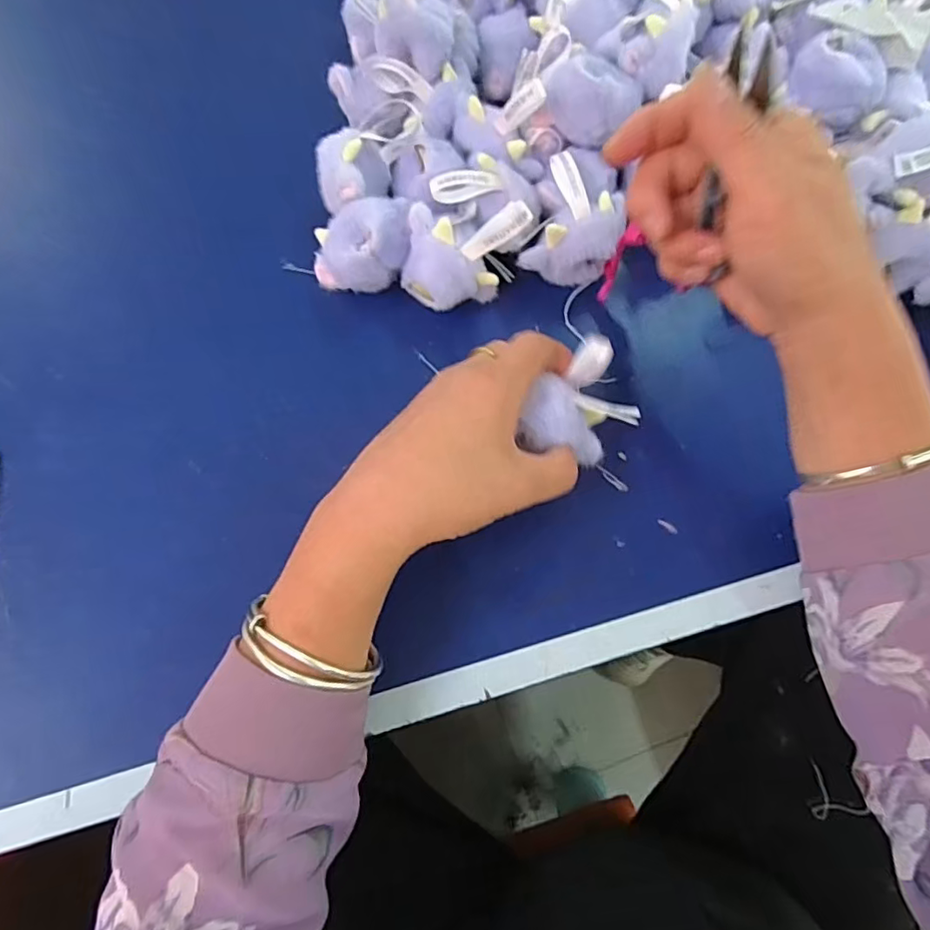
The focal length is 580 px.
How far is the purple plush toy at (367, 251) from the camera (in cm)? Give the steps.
Opposite edges: (364, 197), (364, 293)
Actual span: about 6.3 cm
Span in pixels = 293 - 197 = 96 px
Distance = focal length * actual span / span in pixels = 580 * 6.3 / 96 = 38.1 cm
